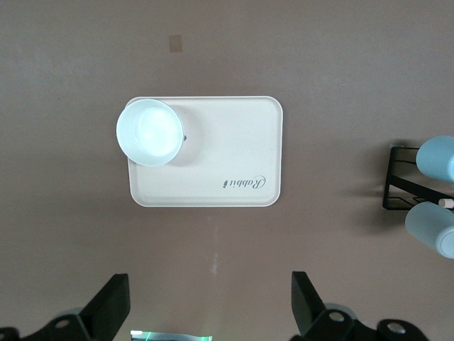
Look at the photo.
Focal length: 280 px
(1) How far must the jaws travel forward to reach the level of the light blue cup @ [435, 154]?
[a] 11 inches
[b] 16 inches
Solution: a
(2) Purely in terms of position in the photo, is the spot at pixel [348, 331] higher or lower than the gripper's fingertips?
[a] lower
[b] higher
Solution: a
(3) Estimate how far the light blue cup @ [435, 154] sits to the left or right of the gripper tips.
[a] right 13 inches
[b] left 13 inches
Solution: a
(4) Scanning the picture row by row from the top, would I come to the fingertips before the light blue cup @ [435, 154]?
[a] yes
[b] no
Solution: b
